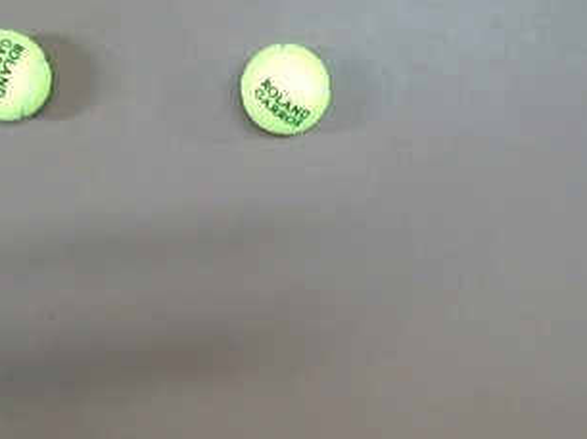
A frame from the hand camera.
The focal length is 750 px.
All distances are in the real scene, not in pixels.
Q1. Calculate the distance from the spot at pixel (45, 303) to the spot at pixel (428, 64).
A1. approx 15.0 in

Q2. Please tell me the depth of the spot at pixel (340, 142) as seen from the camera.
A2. Roughly 24.2 in from the viewpoint.

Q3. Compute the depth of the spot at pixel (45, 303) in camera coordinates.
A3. Close to 25.1 in.

